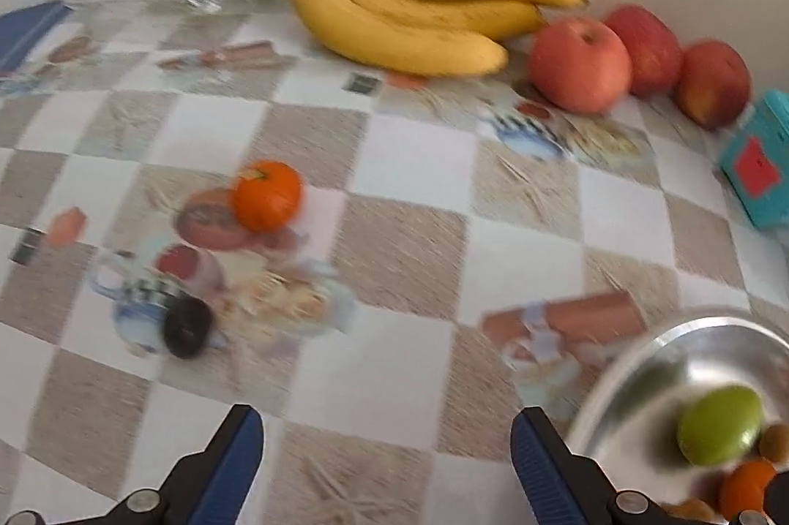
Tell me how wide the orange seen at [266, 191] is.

3.4 centimeters

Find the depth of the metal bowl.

18.4 centimeters

